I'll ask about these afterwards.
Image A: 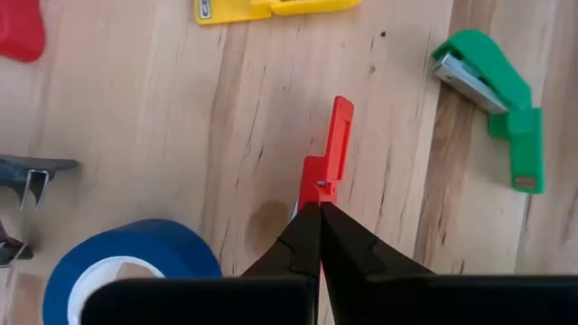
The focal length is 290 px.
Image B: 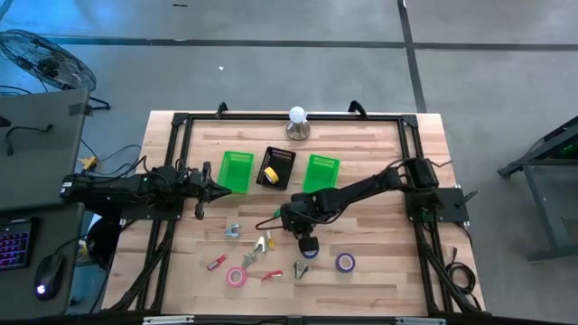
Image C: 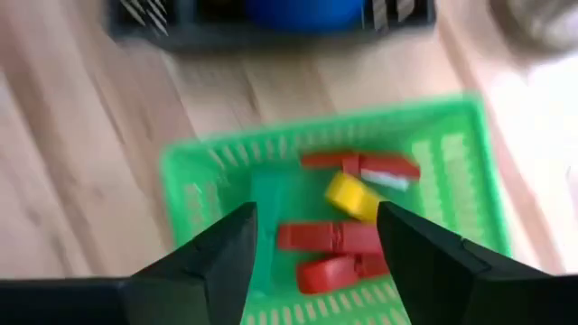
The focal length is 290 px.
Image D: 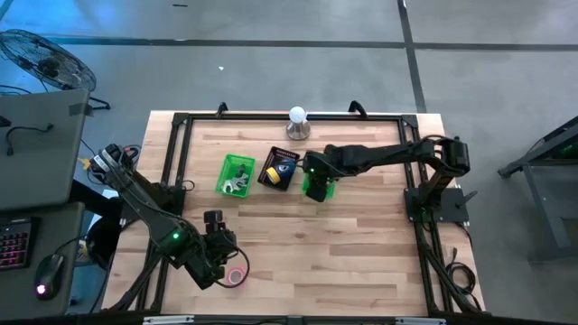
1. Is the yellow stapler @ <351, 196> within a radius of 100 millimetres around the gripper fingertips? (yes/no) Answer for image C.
Yes
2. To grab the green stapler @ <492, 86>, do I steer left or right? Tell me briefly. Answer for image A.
For alignment with the green stapler @ <492, 86>, the direction of travel is right.
